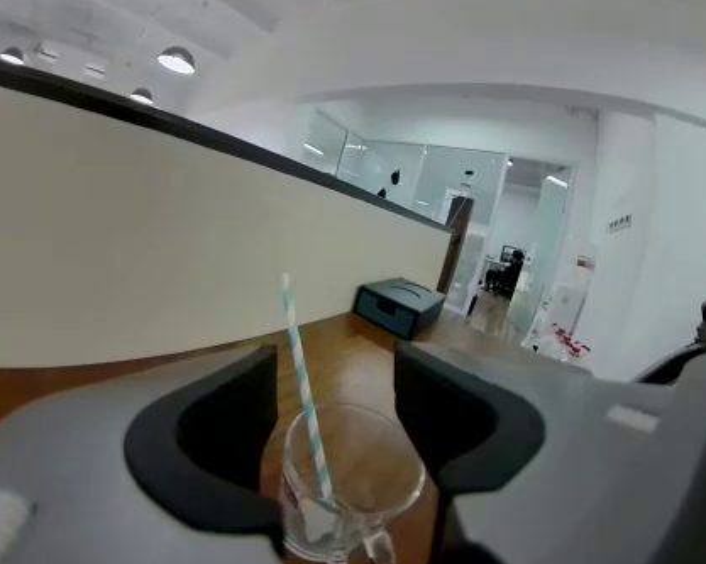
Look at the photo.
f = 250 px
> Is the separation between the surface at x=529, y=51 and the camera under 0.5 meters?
no
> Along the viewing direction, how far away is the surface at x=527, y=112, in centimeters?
I'd estimate 270.4 centimeters.
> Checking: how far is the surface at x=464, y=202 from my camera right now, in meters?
It's about 1.723 meters away.
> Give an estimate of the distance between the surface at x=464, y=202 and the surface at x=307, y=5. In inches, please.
I'd say 139.6 inches.
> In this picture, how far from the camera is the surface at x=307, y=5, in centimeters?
Roughly 220.7 centimeters from the viewpoint.
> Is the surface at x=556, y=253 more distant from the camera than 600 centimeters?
no
